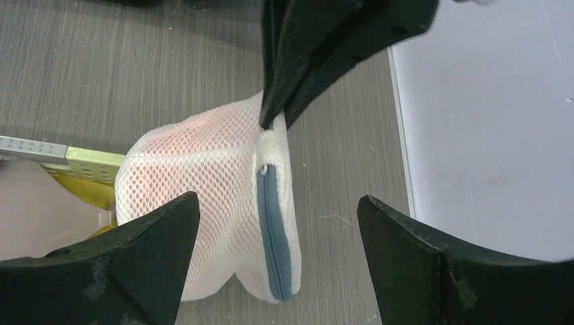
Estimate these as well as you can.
Q: What is the distance between the camera and pixel [484, 81], in mm? No need to be exact. Number only.
A: 454
Q: What is the distance between the camera and pixel [36, 32], in mm? No need to be exact. Number only.
A: 326
Q: What is the distance between the camera and pixel [512, 125], in mm? No need to be exact. Number only.
A: 412
Q: What is the distance between the camera and pixel [546, 254], in mm? No need to be exact. Number only.
A: 364
